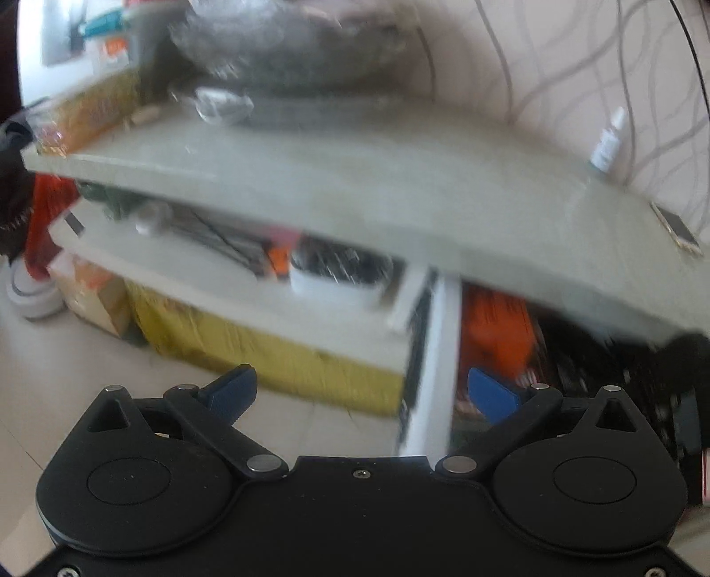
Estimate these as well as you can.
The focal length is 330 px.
The distance between the lens and the surface at [221, 253] is 34.8 centimeters.
In this image, the depth of the surface at [566, 527] is roughly 3.5 centimeters.
Measured from the camera, the surface at [572, 370] is 25.3 centimeters away.
Seen from the camera, of the surface at [328, 257] and the surface at [289, 512] the further one is the surface at [328, 257].
Comparing the surface at [554, 349] with the surface at [152, 233], the object at greater depth is the surface at [152, 233].
The surface at [289, 512] and the surface at [152, 233] are 41.4 centimeters apart.
